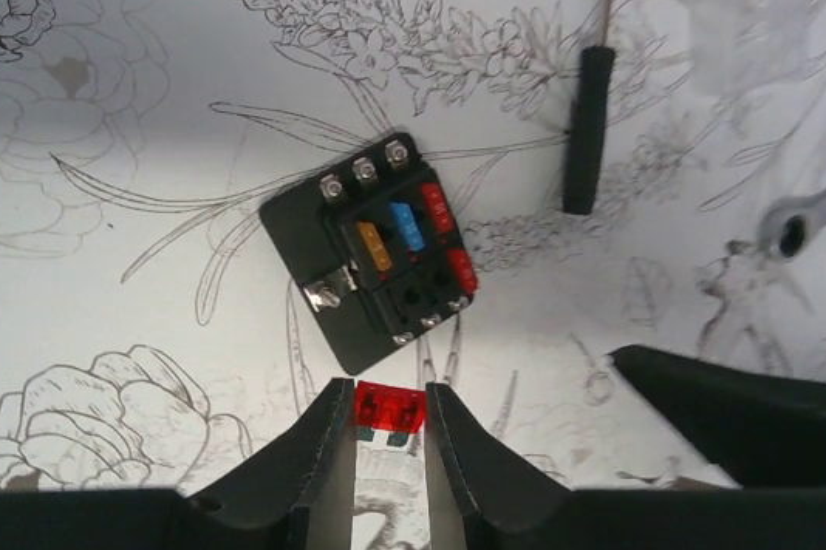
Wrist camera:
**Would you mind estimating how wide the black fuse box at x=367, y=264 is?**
6.9 cm.

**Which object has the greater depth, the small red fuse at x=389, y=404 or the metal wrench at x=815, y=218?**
The metal wrench.

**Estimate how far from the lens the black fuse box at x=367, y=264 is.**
23.8 cm.

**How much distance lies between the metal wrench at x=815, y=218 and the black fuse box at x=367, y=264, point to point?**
29.5 cm.

